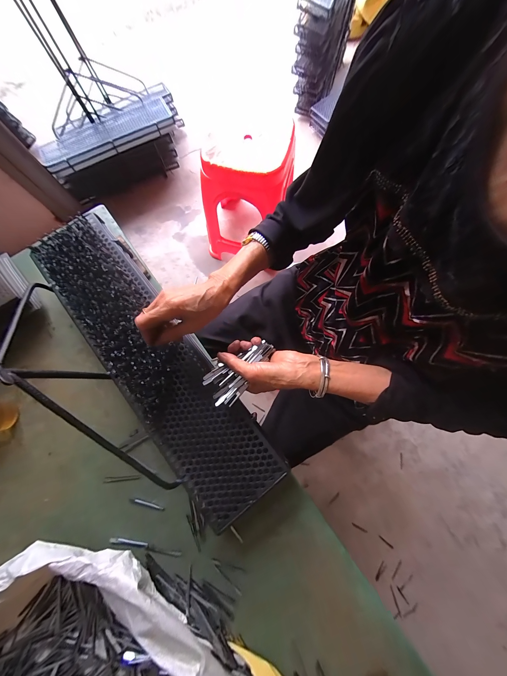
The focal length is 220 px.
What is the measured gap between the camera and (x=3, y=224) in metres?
1.008

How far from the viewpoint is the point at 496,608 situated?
815 millimetres

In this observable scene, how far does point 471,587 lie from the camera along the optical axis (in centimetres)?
83.6

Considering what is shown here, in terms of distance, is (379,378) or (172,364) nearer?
(379,378)

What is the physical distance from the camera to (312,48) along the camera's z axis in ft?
3.812

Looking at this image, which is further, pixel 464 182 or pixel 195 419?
pixel 195 419

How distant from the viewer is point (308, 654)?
0.345 m

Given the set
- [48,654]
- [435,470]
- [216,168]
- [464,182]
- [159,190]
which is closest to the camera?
[464,182]

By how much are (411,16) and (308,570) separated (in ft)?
2.156

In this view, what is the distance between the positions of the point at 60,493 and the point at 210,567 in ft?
0.971

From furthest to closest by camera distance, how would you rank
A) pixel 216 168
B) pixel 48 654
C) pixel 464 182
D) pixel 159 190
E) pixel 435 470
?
pixel 159 190 > pixel 435 470 > pixel 216 168 > pixel 48 654 > pixel 464 182

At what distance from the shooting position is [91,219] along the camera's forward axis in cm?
42.5

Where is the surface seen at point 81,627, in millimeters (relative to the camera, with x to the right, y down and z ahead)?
(-272, 458, 345)

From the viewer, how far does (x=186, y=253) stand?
3.919 feet

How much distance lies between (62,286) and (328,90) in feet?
6.341

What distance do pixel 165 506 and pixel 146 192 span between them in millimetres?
1542

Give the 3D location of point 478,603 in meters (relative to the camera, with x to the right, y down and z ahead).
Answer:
(0.853, 1.008, 0.827)

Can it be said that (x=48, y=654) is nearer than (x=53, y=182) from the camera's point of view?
Yes

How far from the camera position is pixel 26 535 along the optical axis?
1.210 feet

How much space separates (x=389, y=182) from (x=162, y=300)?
0.274 m

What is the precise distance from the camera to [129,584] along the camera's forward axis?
30.8cm

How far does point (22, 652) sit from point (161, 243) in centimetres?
133.8

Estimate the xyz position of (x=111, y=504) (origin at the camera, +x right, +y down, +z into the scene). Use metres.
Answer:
(-0.249, 0.293, 0.383)
